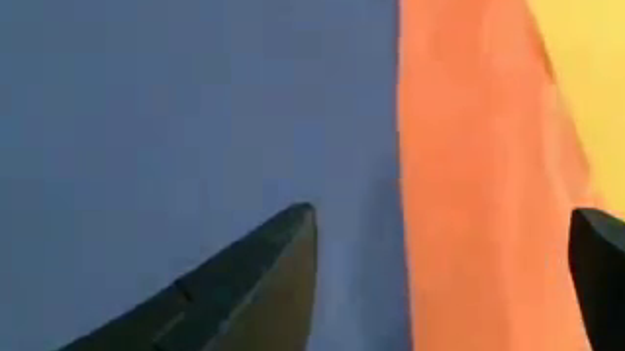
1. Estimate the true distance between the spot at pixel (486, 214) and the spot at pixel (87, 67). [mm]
116 millimeters
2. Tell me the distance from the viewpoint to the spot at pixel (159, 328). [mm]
67 millimeters
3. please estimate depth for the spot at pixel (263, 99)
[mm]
178 millimeters
